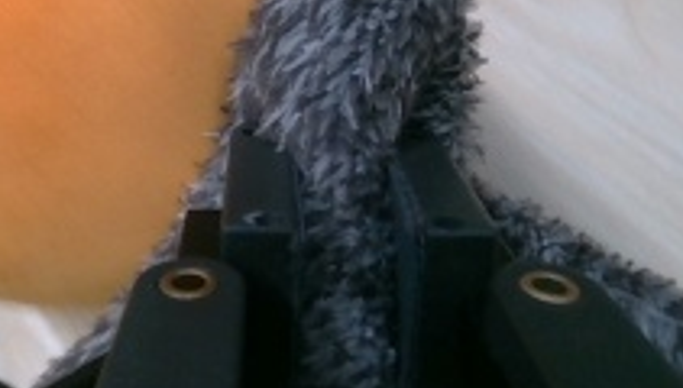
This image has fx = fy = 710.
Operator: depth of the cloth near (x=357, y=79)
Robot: Estimated at 8.9 cm.
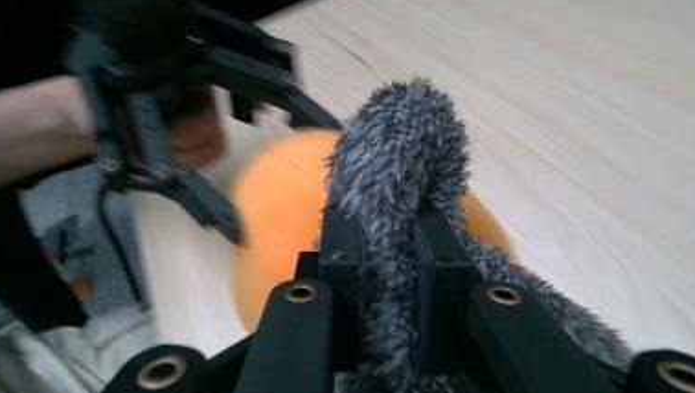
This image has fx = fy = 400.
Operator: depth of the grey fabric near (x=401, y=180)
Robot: Estimated at 8.8 cm.
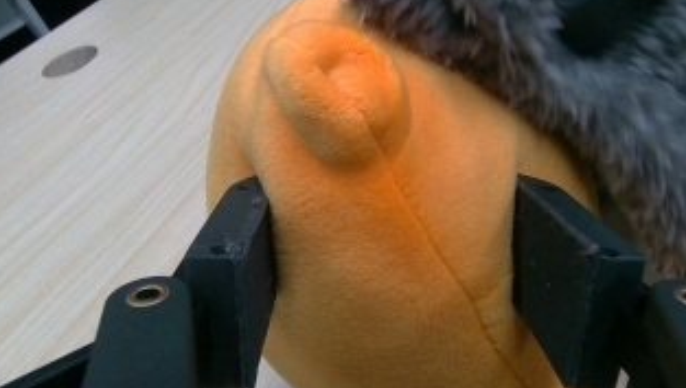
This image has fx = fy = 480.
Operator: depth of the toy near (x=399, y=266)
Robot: Estimated at 8.0 cm.
